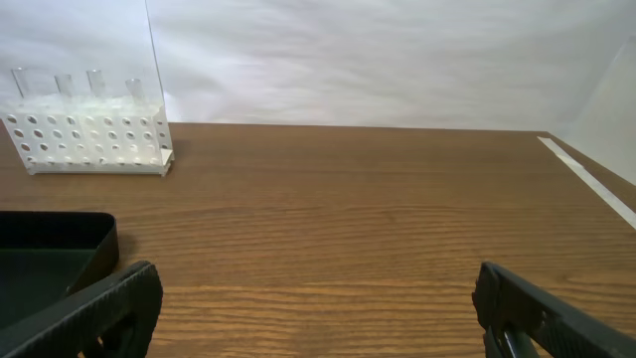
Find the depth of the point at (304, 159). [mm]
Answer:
Close to 512 mm.
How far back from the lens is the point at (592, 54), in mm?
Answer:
The point at (592, 54) sits about 594 mm away.
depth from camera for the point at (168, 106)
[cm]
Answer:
The depth is 58.5 cm.
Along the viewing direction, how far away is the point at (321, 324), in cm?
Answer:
Estimated at 27.4 cm.
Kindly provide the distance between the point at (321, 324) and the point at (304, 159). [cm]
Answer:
It's about 28.6 cm.
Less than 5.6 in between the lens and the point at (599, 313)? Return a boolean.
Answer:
False
